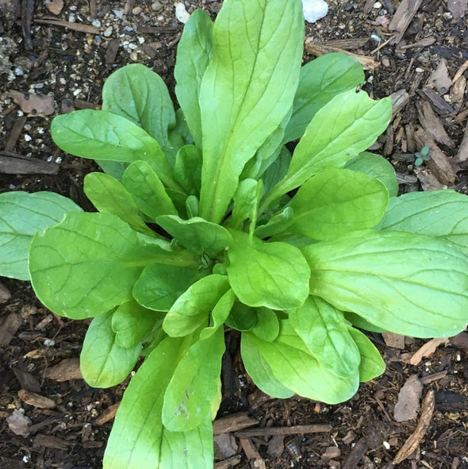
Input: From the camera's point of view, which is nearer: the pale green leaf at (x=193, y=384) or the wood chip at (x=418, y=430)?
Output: pale green leaf
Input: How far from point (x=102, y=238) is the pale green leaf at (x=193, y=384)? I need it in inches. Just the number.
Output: 3.2
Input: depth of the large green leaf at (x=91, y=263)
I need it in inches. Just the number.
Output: 13.8
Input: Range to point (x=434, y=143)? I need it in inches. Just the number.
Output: 19.5
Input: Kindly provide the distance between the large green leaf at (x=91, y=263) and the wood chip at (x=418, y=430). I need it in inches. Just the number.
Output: 9.5
